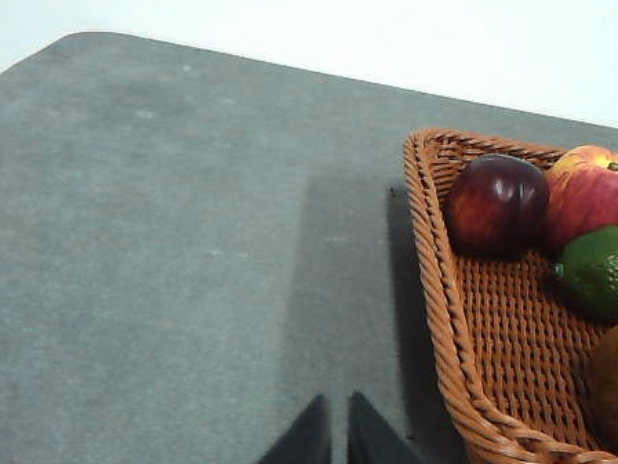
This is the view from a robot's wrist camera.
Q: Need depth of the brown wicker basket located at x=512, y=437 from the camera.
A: 7.8 inches
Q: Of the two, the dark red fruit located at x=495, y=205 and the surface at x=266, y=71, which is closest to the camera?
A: the dark red fruit located at x=495, y=205
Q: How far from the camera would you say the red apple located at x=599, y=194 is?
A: 14.3 inches
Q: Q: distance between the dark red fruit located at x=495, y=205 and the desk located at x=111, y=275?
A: 8.6 inches
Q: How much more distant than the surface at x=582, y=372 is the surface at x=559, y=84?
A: 15.4 inches
